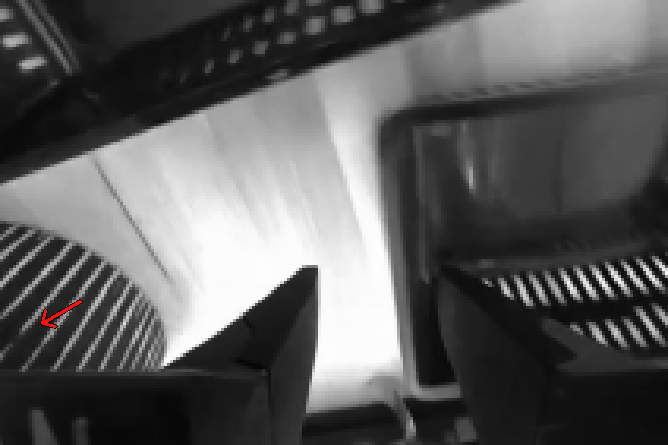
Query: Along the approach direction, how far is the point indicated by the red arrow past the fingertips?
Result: 2.9 cm
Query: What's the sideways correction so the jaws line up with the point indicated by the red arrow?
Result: left by 12.4 cm
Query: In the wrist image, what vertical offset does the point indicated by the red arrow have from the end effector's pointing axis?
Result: down by 3.2 cm
